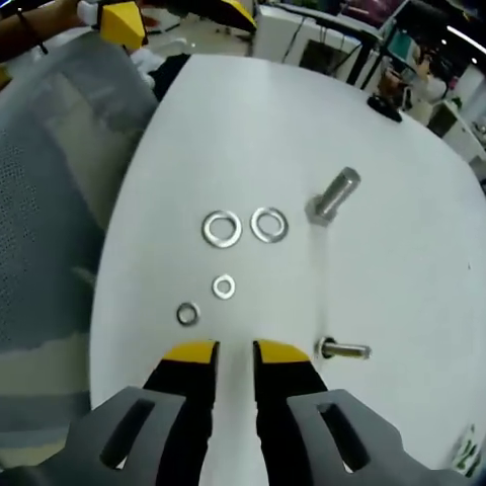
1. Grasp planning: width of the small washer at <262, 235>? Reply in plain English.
The small washer at <262, 235> is roughly 0.036 metres across.
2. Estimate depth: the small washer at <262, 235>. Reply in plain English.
Measured from the camera, the small washer at <262, 235> is 0.191 metres away.
